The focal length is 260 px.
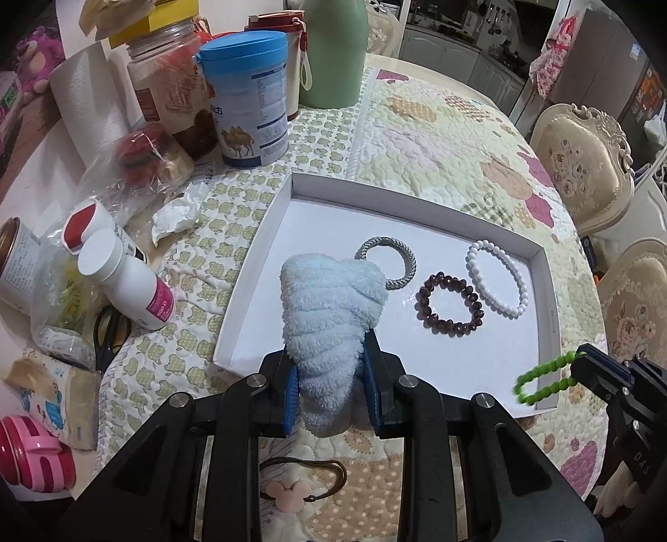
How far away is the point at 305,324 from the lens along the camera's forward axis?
0.295ft

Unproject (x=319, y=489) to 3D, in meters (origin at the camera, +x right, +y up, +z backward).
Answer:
(-0.008, -0.182, -0.158)

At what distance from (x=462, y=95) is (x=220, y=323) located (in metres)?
0.815

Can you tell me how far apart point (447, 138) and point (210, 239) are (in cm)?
42.8

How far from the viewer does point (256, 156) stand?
0.299 m

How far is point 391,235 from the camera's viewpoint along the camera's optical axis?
27.3 centimetres

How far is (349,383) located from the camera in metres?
0.094

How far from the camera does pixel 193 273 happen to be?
23.5 centimetres

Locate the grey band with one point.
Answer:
(396, 262)

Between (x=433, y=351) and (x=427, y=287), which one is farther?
(x=427, y=287)

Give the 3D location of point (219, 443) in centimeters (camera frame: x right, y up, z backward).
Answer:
(-2.8, -4.4, -5.0)

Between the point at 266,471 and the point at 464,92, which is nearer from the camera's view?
the point at 266,471

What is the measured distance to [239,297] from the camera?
0.679 ft

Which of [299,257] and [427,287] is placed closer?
[299,257]

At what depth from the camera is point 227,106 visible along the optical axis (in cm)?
23.0

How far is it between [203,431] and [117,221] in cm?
28.1

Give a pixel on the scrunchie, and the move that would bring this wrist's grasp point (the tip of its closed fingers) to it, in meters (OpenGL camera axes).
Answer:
[333, 300], offset (0.002, 0.024, 0.031)

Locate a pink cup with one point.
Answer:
(35, 454)

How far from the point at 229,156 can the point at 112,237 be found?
21.5cm

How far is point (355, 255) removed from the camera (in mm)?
258
